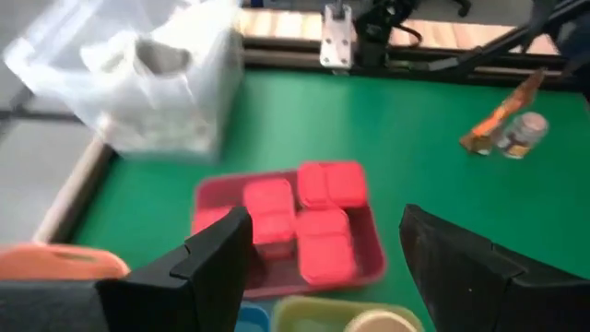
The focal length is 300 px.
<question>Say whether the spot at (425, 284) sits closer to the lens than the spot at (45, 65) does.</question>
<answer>yes</answer>
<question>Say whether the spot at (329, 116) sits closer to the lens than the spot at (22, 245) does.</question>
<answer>no</answer>
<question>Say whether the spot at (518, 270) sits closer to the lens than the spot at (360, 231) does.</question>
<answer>yes</answer>
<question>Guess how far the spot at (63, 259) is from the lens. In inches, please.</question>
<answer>11.9 inches</answer>
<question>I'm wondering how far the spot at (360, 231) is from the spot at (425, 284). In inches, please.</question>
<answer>8.7 inches</answer>
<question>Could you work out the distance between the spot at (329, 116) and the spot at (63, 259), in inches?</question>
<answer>15.2 inches</answer>
